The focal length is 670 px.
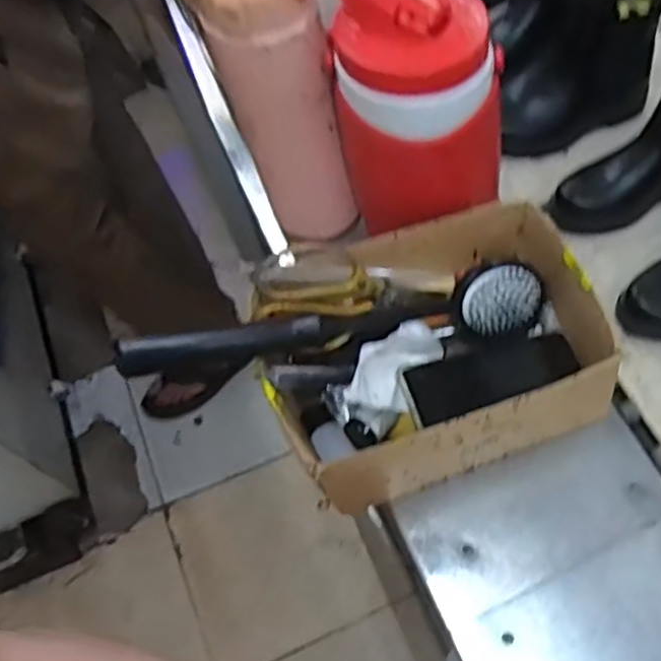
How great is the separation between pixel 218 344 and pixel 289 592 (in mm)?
875

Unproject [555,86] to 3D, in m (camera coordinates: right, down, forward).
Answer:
(0.270, -0.280, 0.813)

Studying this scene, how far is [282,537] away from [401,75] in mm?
982

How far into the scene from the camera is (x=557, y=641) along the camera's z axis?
1.612 ft

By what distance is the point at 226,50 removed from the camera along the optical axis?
0.633m

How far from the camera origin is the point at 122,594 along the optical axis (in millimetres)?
1339

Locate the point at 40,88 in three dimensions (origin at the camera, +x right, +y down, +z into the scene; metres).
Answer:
(-0.358, -0.300, 1.102)

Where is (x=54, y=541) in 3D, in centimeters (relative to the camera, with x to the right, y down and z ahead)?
(-49.1, 40.9, 137.1)

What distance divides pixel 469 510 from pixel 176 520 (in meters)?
0.976

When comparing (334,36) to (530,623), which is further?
(334,36)

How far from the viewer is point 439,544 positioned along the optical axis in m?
0.560

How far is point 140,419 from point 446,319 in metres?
1.058

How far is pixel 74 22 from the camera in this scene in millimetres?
1184

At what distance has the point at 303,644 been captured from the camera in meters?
1.226

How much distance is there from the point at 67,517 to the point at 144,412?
269 millimetres

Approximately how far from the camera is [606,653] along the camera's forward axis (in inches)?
18.46

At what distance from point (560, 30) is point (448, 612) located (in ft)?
2.221

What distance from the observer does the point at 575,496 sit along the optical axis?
0.556 metres

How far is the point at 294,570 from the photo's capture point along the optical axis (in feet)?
4.295
